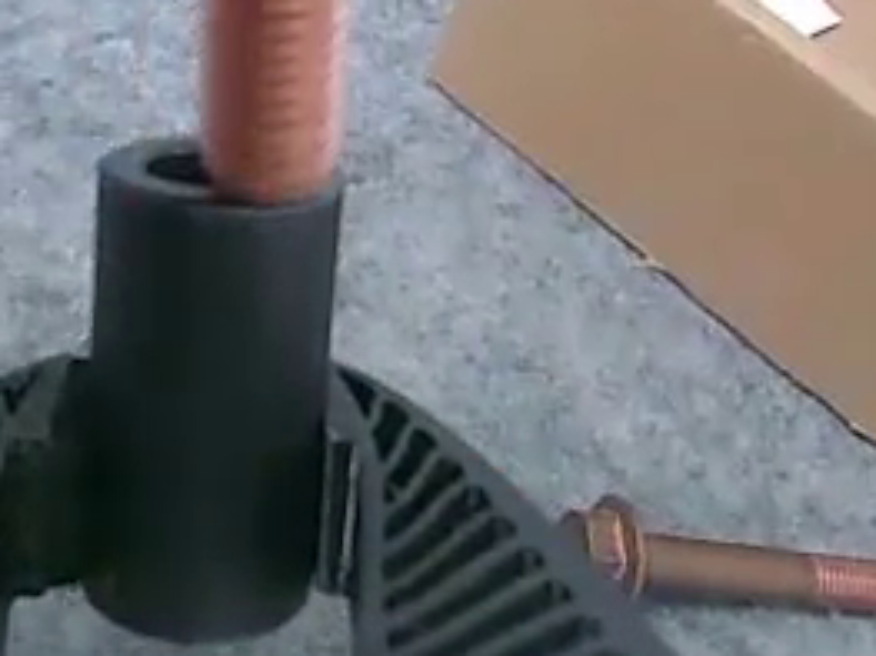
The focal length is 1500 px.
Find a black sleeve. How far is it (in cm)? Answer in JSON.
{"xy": [211, 387], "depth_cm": 11.7}
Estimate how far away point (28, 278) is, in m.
0.285
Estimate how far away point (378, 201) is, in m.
0.318
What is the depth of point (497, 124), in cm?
33.5
